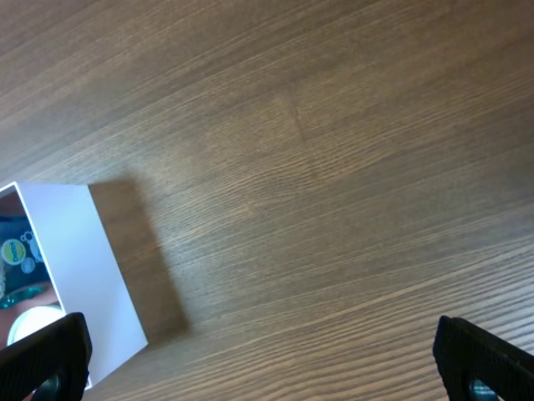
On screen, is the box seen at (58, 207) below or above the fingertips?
Above.
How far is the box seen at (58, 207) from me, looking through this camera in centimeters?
Roughly 34.7 cm.
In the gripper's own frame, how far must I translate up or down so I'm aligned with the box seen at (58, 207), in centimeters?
8.0 cm down.
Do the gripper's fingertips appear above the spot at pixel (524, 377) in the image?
Yes.
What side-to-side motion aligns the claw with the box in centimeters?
20.7 cm to the left.
